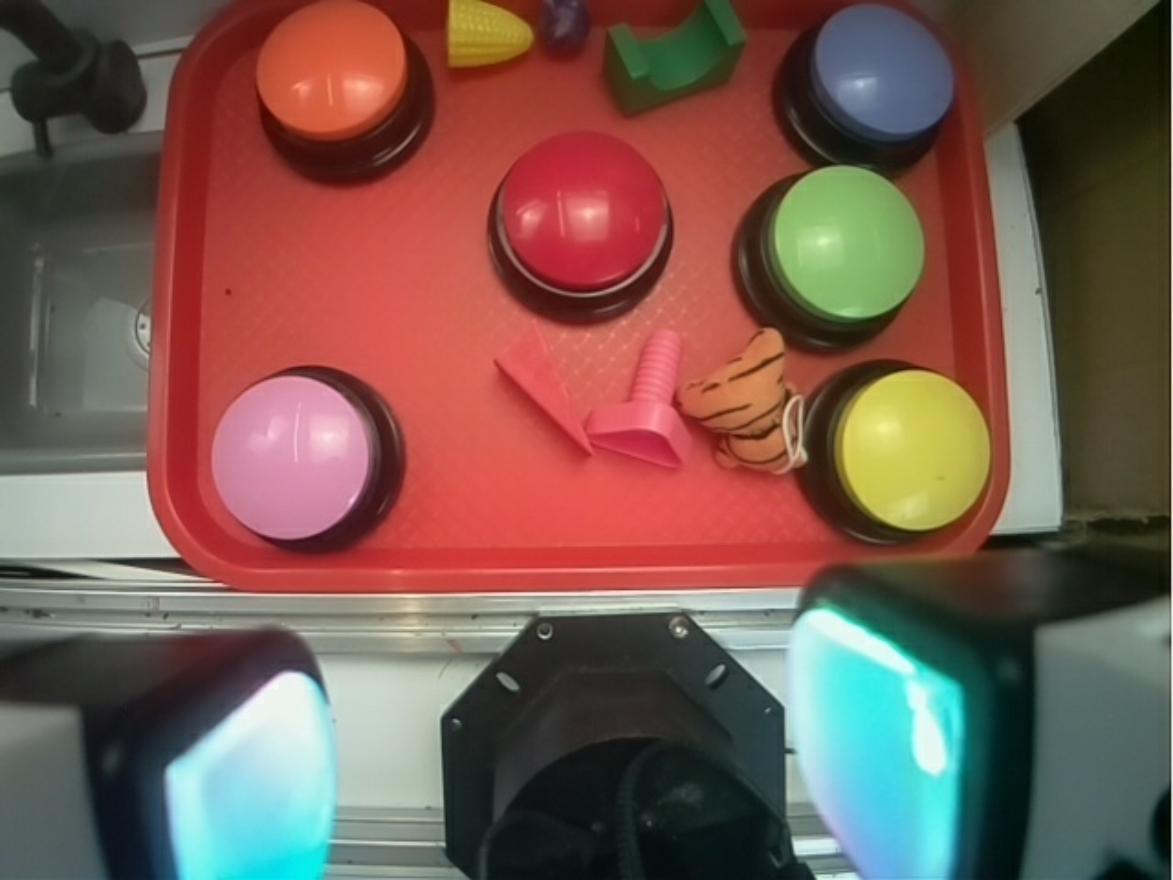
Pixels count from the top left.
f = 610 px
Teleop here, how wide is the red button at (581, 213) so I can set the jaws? 7.6 centimetres
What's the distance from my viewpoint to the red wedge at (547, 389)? 25.9 centimetres
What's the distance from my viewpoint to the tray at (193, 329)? 28.3 centimetres
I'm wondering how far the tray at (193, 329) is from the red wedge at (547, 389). 17.6 centimetres
